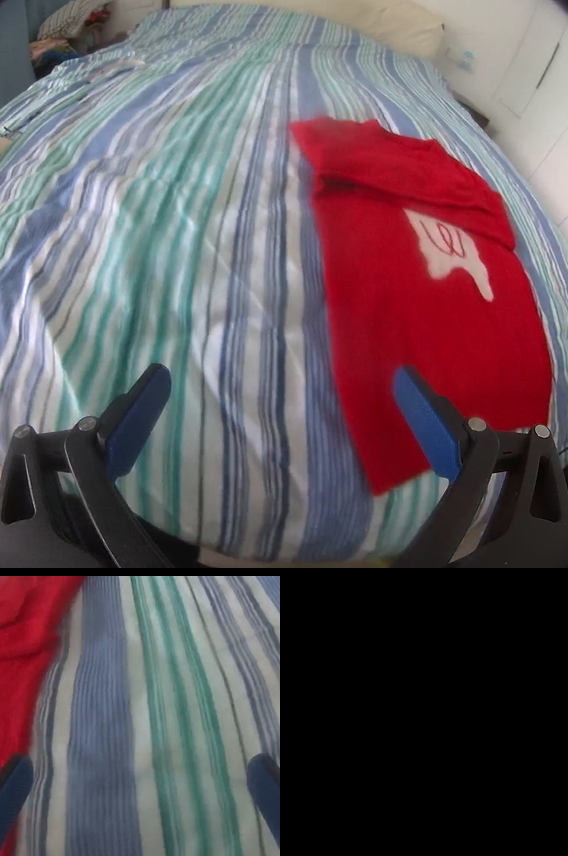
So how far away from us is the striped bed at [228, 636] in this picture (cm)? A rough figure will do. 24
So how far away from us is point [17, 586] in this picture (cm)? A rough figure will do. 37
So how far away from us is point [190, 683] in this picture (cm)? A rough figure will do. 22
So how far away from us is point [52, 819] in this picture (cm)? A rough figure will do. 19
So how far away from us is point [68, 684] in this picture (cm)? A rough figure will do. 26
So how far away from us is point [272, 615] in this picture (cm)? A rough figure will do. 23
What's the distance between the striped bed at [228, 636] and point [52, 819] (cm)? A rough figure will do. 21
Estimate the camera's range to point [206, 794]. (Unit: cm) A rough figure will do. 18
